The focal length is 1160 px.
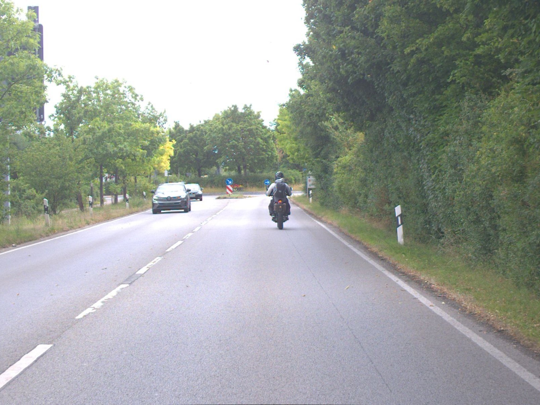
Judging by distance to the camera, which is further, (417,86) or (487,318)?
(417,86)

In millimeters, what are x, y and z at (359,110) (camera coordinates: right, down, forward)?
(2919, -2954, 37513)

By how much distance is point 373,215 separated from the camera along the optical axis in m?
36.3

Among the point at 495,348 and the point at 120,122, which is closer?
the point at 495,348

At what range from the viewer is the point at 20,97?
3162 centimetres

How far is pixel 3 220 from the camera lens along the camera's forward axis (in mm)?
34620

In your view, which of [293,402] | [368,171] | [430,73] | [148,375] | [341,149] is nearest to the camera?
[293,402]

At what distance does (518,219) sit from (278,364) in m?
6.33

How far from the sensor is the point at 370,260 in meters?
21.8

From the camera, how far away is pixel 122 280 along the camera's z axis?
17.1 metres

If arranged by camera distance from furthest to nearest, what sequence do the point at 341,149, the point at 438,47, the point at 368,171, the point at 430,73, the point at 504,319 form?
the point at 341,149
the point at 368,171
the point at 430,73
the point at 438,47
the point at 504,319

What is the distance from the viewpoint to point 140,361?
9.51 m

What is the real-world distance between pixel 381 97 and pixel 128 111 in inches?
1462

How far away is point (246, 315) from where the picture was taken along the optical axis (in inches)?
500

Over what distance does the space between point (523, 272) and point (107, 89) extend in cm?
5280

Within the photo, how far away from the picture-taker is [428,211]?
1058 inches

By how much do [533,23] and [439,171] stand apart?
9909mm

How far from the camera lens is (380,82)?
29731 millimetres

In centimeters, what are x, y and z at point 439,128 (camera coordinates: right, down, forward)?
(325, -141, 2218)

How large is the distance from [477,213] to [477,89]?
1.99 metres

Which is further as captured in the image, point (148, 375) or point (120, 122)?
point (120, 122)

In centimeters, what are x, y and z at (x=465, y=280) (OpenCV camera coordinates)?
(278, 110, 1648)

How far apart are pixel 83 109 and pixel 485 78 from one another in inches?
1584
